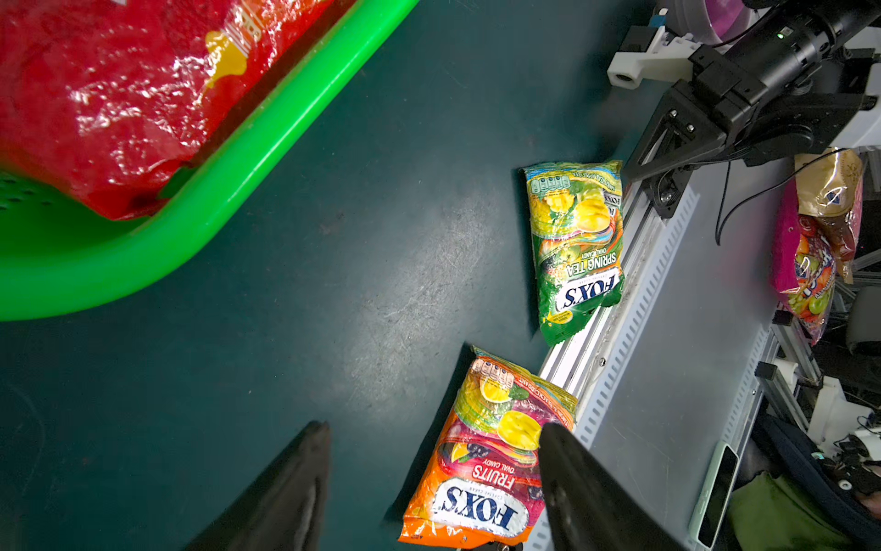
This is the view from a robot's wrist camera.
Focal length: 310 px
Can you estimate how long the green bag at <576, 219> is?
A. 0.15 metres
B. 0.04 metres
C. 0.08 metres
A
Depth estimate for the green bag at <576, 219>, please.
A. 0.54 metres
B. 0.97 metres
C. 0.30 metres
C
